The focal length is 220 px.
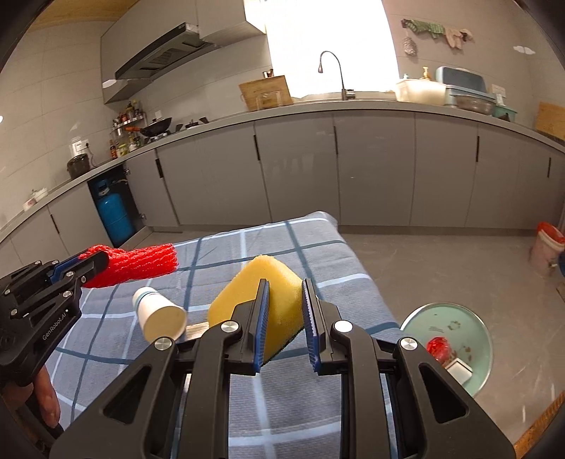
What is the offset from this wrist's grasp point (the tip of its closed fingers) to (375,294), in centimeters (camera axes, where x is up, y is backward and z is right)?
(-5.6, -16.5, 13.6)

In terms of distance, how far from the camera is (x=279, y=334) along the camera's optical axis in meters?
0.11

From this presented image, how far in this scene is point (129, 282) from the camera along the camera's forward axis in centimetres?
38.9

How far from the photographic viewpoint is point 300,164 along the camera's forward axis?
1139mm

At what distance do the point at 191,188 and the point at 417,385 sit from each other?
1578 mm

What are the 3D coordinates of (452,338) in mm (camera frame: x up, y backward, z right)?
(-236, -332, 378)

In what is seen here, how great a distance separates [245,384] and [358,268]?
25.2 cm

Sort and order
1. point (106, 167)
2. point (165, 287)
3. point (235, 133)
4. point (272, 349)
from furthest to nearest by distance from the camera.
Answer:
1. point (106, 167)
2. point (235, 133)
3. point (165, 287)
4. point (272, 349)

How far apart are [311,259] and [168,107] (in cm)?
218.5

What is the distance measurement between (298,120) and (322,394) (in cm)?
111.4

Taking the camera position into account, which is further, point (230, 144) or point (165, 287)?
point (230, 144)

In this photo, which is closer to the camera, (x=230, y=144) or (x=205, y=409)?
(x=205, y=409)

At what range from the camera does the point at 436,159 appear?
88.9 centimetres

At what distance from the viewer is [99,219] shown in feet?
4.12

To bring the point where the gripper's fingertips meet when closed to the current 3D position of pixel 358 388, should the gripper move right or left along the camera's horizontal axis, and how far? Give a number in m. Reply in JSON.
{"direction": "right", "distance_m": 0.020}

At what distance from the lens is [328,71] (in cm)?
124.3

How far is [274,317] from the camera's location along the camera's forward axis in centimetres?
11.2

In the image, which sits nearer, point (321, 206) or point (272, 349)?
point (272, 349)

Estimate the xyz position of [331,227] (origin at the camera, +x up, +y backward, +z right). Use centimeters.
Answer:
(1.1, -48.3, 10.9)

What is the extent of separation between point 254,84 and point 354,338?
167.8 centimetres

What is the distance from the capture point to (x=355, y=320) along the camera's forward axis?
10.21 inches

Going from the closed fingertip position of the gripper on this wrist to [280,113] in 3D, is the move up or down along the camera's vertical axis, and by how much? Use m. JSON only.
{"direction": "up", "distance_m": 0.649}

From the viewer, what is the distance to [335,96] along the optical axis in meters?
1.33

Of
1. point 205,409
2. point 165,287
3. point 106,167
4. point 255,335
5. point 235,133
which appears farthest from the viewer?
point 106,167

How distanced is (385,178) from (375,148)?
168mm

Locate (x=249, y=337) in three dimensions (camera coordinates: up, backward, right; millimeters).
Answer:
(-39, -73, -12)

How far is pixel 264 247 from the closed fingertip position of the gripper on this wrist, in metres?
0.31
